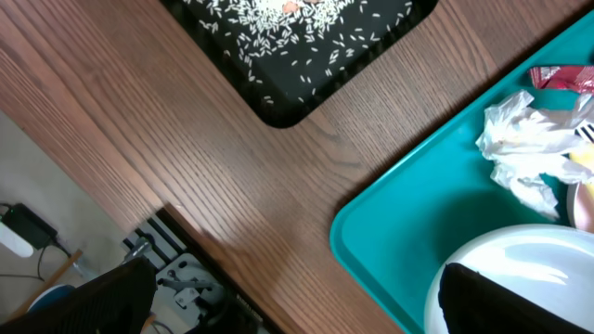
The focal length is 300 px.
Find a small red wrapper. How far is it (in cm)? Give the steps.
Location: (572, 78)
Edge pixels: (561, 66), (561, 89)
Apparent size = 89 − 66 = 23 px
Actual size ≈ 2.1 cm
Depth = focal length × actual size / apparent size = 300 × 2.1 / 23 = 27.4 cm
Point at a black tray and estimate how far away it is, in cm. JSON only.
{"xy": [281, 97], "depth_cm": 30.2}
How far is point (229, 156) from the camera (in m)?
0.323
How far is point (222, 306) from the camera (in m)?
0.329
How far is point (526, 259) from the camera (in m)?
0.290
